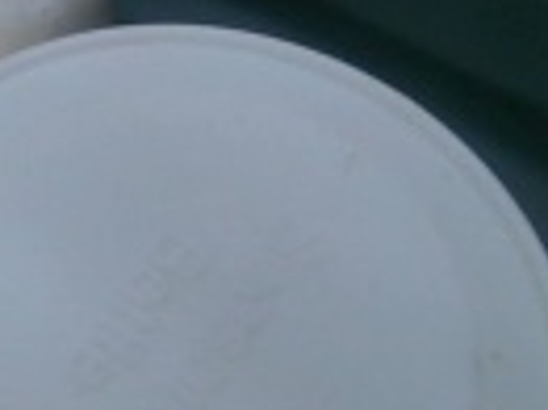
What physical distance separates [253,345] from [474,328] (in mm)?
18

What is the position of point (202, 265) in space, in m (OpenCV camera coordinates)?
(-0.006, 0.005, 0.077)

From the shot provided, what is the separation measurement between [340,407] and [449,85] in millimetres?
350

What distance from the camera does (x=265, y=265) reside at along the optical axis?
7.9cm

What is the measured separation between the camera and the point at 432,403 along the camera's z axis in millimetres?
76

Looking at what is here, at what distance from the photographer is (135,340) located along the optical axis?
7.3 centimetres

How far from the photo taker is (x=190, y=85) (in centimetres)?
8.4

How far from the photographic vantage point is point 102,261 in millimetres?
76

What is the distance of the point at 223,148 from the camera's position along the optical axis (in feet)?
0.271

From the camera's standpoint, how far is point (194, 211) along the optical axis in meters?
0.079

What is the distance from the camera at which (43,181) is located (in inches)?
3.06

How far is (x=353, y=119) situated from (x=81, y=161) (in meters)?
0.025

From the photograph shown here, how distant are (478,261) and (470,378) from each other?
0.41 inches

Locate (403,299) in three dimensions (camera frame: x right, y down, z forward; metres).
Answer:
(0.010, 0.008, 0.080)

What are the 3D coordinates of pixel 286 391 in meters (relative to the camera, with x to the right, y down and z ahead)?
(0.001, 0.015, 0.074)

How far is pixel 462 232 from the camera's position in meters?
0.084

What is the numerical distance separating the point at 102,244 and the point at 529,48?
38.1cm

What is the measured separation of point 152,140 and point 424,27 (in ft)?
1.180
